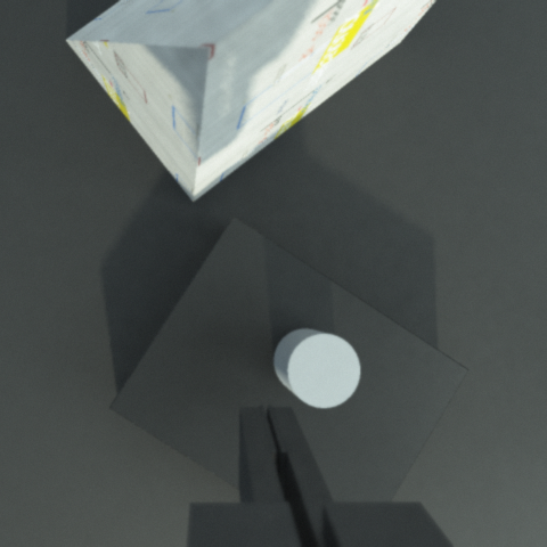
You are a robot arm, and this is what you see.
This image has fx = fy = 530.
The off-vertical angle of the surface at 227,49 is 0 degrees.
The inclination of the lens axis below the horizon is 80 degrees.
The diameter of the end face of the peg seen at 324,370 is 3 cm.
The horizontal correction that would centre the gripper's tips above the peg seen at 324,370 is 3 cm.
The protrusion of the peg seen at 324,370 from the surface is 3 cm.
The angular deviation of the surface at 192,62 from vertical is 0 degrees.
